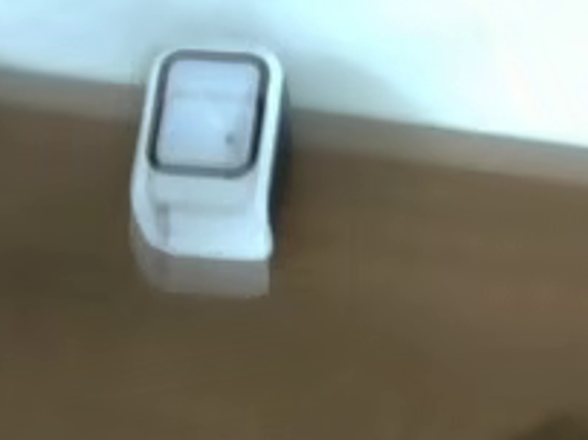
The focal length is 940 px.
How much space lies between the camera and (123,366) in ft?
2.06

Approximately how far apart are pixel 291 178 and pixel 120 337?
163mm

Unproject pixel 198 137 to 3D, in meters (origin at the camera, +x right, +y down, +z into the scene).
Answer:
(-0.058, -0.053, 0.638)

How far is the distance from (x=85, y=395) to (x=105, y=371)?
19 millimetres

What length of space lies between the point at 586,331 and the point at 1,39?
19.59 inches

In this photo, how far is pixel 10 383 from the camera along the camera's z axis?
636mm

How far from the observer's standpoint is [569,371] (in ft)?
1.86

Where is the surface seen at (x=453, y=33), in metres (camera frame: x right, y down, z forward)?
(0.107, -0.124, 0.623)

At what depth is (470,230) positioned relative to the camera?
0.64 m

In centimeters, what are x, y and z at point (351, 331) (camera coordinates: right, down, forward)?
(4.0, 7.3, 61.3)

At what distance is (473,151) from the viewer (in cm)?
68.4

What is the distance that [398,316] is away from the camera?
0.61m

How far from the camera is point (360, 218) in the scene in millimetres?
665

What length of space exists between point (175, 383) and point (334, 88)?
9.59 inches

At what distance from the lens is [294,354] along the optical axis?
0.61 m

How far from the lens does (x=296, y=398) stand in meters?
0.59
